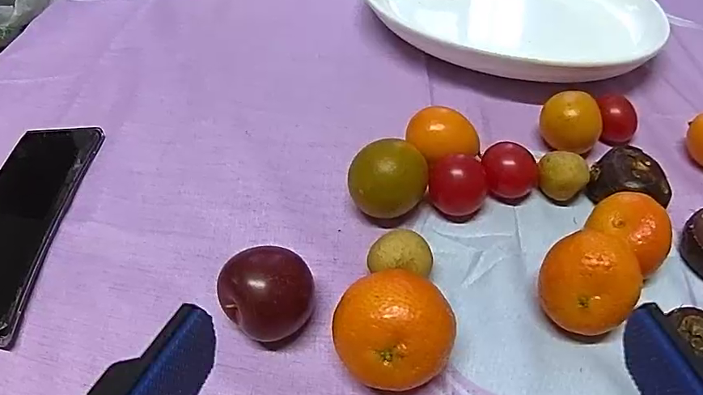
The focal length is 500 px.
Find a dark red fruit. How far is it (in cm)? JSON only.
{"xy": [264, 286], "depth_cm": 17.9}
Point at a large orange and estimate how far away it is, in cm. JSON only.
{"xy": [395, 326], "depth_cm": 16.2}
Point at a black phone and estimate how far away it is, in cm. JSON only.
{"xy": [35, 202], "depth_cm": 22.9}
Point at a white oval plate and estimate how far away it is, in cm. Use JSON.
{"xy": [489, 5], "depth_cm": 41.3}
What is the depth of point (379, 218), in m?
0.24
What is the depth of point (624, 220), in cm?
21.3
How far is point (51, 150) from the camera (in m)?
0.26
